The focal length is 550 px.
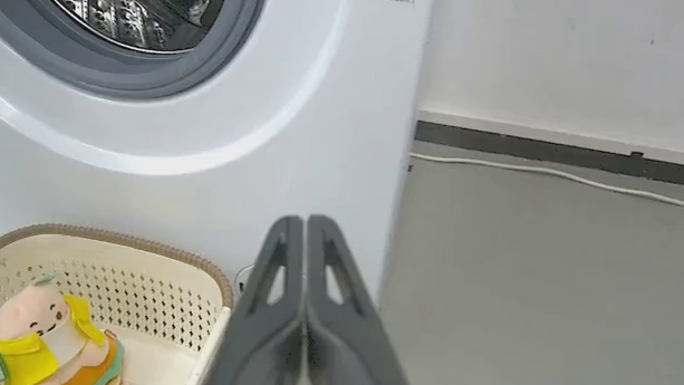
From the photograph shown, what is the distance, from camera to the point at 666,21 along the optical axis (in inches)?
34.67

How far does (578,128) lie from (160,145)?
759 mm

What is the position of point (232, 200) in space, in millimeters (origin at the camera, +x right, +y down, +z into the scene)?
(-114, 8, 564)

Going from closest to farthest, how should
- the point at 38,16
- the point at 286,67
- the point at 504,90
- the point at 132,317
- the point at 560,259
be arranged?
the point at 286,67 < the point at 38,16 < the point at 132,317 < the point at 560,259 < the point at 504,90

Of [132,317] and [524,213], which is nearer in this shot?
[132,317]

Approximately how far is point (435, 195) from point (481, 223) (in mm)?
94

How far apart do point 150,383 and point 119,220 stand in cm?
19.7

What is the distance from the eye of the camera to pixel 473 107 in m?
1.028

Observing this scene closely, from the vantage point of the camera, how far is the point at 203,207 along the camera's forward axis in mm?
579

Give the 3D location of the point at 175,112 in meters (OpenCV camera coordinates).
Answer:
(-0.166, -0.081, 0.537)

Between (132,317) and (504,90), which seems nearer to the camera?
(132,317)

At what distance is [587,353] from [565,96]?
453 mm

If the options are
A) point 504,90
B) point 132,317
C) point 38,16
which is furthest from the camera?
point 504,90

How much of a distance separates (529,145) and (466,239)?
26.3 cm

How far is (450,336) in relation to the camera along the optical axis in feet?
2.424

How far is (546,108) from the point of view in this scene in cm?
100.1

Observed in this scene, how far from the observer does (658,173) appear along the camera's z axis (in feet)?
3.348

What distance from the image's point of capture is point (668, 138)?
988mm

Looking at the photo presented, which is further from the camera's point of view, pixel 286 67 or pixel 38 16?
pixel 38 16

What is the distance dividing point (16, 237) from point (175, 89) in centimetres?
27.2

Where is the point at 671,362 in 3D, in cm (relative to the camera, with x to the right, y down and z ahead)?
(42.2, 21.8, 73.3)

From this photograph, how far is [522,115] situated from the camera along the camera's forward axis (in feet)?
3.337

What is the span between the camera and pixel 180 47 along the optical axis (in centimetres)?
52.1
